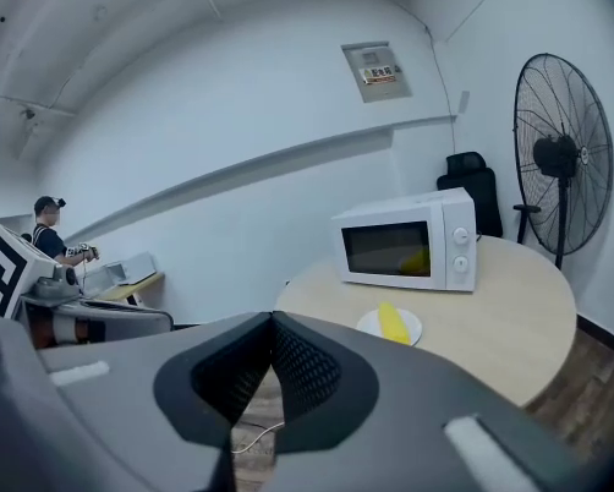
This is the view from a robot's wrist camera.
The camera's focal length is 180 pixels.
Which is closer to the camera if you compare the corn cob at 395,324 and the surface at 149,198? The corn cob at 395,324.
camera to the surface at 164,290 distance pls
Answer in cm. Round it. ~166cm.
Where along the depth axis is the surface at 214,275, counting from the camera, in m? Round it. ~1.62m.
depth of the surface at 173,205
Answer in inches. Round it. ~57in.
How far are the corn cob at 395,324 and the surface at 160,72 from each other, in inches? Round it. ~96in.
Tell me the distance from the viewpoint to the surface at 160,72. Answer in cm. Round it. ~95cm.
